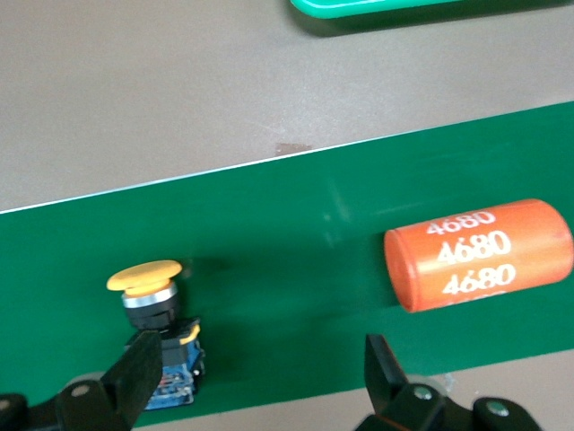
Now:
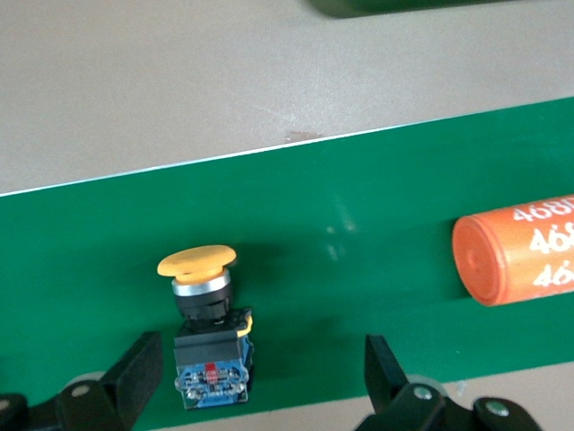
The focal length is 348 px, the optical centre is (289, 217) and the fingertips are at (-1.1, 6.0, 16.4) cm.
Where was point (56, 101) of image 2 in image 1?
[63, 120]
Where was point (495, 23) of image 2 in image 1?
[470, 38]
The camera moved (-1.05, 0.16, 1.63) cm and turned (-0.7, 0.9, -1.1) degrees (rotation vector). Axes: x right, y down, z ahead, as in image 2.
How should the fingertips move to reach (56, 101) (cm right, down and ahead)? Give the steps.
Same point in image 1: (63, 120)
Lens distortion: small
Corrected for the turn = (63, 120) rotated by (0.7, -0.9, 1.1) degrees = (56, 110)
Shift in y = 110 - 101 = 9 px, too small to triangulate
Depth by eye ≈ 25.0 cm
Right of the camera ≈ -16.9 cm
Down from the camera ≈ -8.4 cm
Offset = (right, down, depth) - fingertips = (-16.9, -8.4, 25.0) - (-1.1, 6.0, 16.4) = (-15.8, -14.4, 8.6) cm
If I closed now, would that point be between the fingertips? no
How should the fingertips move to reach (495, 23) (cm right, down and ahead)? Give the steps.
Same point in image 1: (470, 38)
Lens distortion: small
Corrected for the turn = (470, 38) rotated by (0.7, -0.9, 1.1) degrees = (468, 38)
Shift in x = 468 - 495 = -27 px
Pixels from centre = 468 - 289 = 179 px
Depth = (focal length · move right - pixels from centre · move ahead) / shift = (348 · (-1.05) - 179 · 1.63) / (-27) = (-365.4 - 291.77) / (-27) = -657.17 / (-27) = 24.3 cm
Right of the camera ≈ 14.6 cm
Down from the camera ≈ -13.7 cm
Offset = (right, down, depth) - fingertips = (14.6, -13.7, 24.3) - (-1.1, 6.0, 16.4) = (15.7, -19.7, 7.9) cm
If I closed now, would that point be between the fingertips? no
